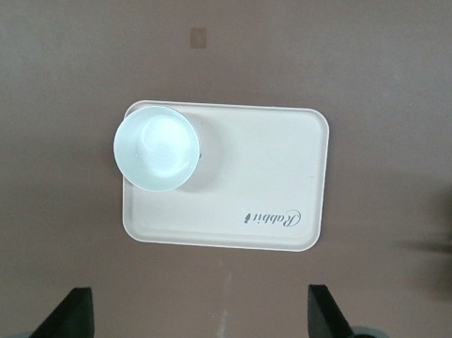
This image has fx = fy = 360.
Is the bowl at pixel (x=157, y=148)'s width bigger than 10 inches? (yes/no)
no
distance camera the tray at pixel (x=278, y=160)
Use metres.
About 0.553 metres from the camera.
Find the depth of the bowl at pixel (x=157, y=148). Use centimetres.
It's 54.3 centimetres away.
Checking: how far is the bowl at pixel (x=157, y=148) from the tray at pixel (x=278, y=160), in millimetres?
I get 183 millimetres.
